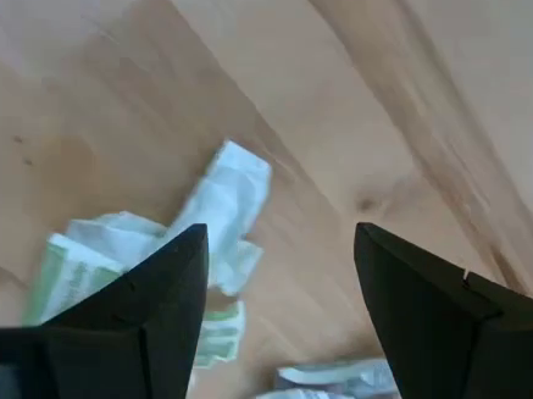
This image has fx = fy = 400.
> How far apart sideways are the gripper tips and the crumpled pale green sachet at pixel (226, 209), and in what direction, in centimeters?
Close to 1.9 cm left.
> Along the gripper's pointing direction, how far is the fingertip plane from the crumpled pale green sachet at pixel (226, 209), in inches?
0.6 in ahead.
